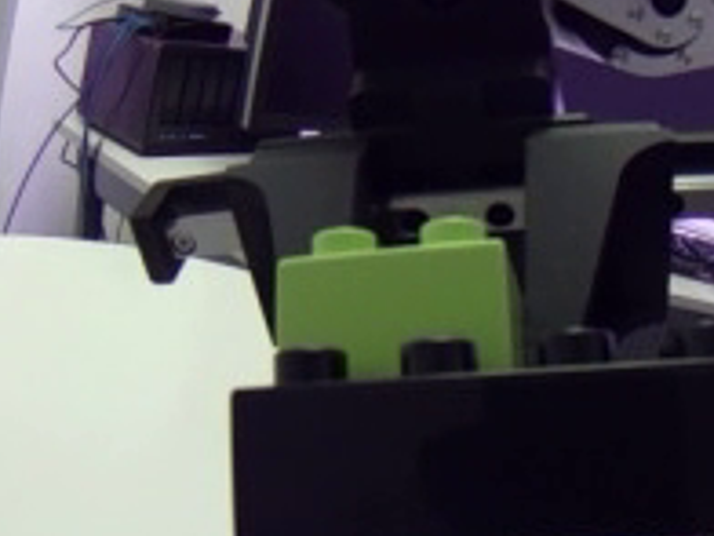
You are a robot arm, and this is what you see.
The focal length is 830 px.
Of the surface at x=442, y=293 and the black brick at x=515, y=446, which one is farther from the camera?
surface at x=442, y=293
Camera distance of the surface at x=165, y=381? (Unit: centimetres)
70.5
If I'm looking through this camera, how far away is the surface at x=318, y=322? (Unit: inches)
4.3
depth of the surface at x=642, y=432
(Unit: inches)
3.2
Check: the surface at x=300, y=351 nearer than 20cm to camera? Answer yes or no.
Yes
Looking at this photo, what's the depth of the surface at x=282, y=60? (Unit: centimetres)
124.1
